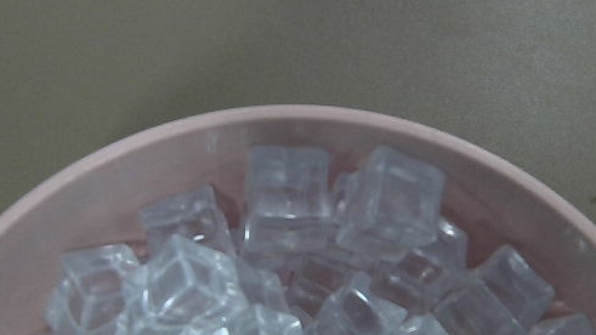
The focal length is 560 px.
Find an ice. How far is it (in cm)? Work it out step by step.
Position in the image: (288, 217)
Edge pixels: (247, 199), (329, 199)
Size in the image = 329 - 247 = 82 px
True size: about 2.3 cm
Distance = focal length * true size / size in the image = 560 * 2.3 / 82 = 15.7 cm
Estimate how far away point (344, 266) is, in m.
0.168
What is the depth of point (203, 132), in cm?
14.0
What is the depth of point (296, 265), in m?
0.167
